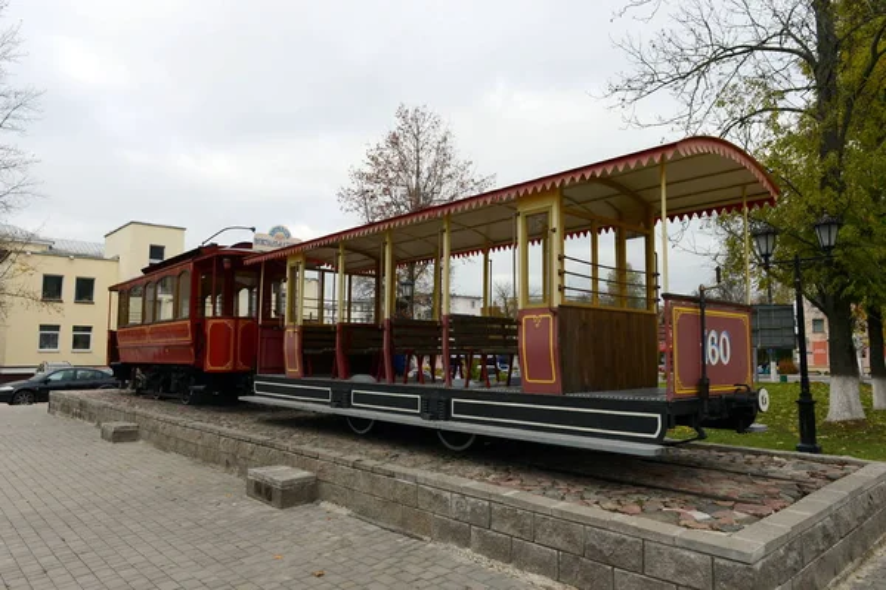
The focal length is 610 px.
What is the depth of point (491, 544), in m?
4.398
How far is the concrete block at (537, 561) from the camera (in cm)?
410.2
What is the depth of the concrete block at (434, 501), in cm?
492.6
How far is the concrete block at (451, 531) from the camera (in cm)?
474.6
